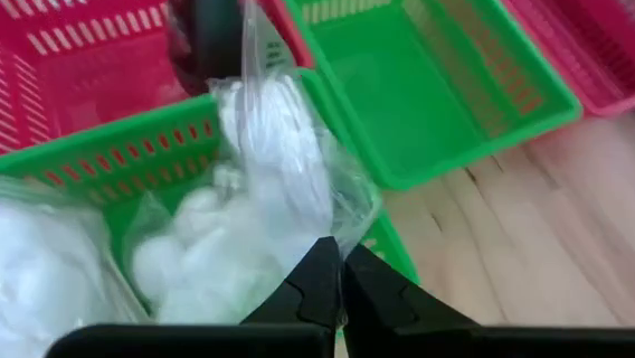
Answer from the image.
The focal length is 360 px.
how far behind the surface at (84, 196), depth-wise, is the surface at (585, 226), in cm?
5
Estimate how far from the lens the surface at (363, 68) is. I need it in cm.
25
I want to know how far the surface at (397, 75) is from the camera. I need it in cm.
25
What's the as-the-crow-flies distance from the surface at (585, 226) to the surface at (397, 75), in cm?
15
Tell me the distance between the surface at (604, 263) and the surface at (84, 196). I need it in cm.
29
